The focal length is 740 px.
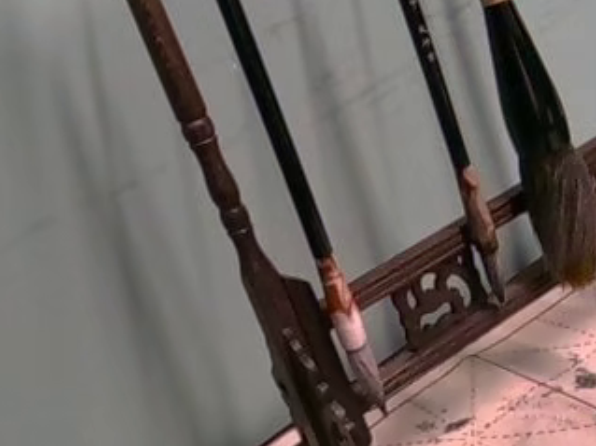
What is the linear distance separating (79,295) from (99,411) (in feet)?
0.216

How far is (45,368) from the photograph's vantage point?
0.377 meters

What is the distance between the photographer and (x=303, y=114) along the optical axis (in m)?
0.419

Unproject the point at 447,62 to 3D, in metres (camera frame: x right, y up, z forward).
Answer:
(0.088, 0.096, 0.449)

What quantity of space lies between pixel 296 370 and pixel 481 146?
23.6cm

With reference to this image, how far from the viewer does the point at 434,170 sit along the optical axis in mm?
460

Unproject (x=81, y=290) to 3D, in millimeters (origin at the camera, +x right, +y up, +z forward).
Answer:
(-114, -35, 378)

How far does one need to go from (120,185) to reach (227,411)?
145 millimetres

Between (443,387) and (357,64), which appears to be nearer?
(443,387)

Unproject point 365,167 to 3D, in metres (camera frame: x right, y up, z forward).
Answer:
(0.038, 0.033, 0.438)

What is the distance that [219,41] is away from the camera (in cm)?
38.7

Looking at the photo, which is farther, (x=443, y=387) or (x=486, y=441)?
(x=443, y=387)

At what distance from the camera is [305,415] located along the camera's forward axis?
287mm

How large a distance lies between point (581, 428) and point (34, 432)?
0.852ft

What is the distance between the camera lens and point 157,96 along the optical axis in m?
0.376

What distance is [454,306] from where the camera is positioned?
33.5 cm

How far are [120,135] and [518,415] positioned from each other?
0.739 feet

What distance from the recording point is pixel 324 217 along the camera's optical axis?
432 millimetres

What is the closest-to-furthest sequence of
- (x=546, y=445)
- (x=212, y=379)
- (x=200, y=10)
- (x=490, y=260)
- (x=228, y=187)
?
(x=228, y=187) → (x=546, y=445) → (x=490, y=260) → (x=200, y=10) → (x=212, y=379)

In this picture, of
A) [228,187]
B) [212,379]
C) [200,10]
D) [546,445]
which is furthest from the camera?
[212,379]

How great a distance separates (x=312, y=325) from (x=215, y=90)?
0.518ft

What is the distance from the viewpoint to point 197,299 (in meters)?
0.408

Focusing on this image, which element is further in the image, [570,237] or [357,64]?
[357,64]
